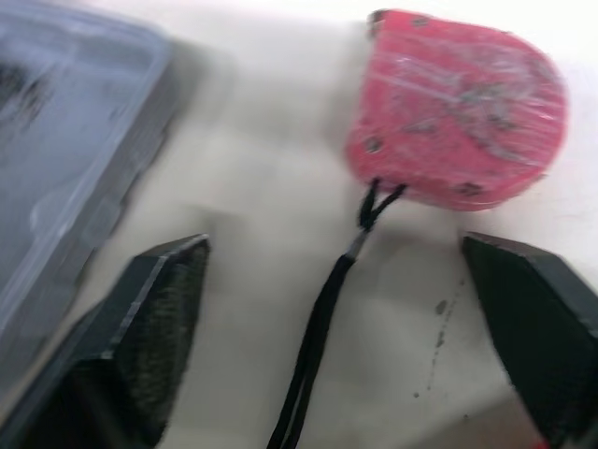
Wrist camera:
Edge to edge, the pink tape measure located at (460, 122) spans 5.4cm.
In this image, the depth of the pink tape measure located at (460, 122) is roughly 9.9cm.
